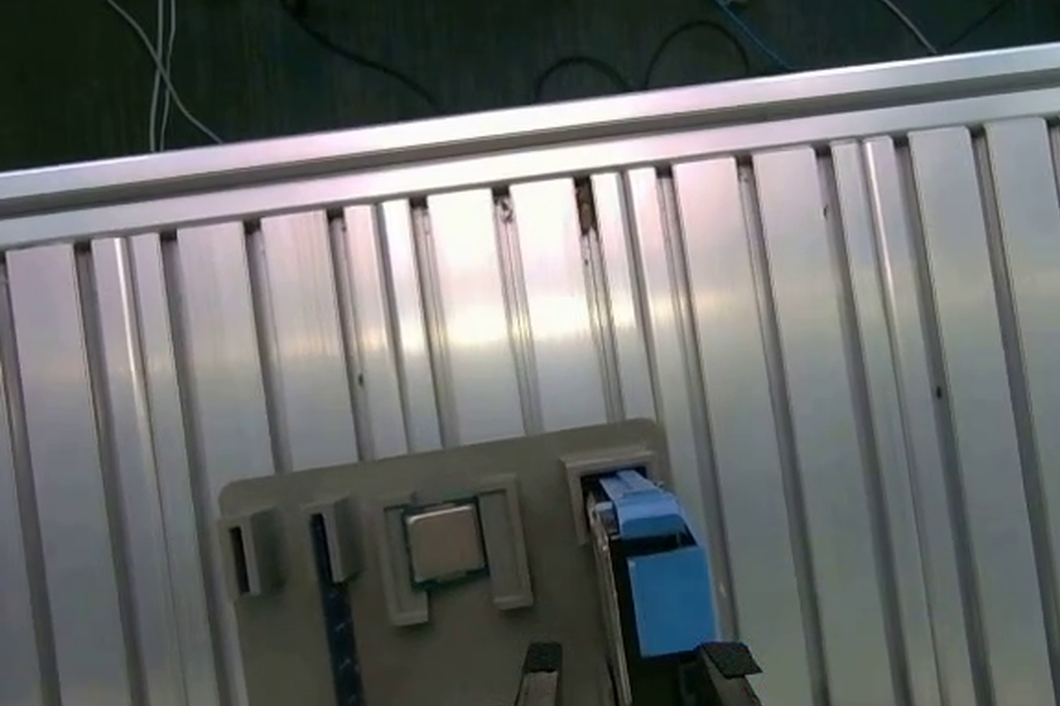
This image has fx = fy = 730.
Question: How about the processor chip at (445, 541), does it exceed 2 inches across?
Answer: No

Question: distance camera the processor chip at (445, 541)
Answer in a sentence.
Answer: The camera is separated from the processor chip at (445, 541) by 13.0 inches.

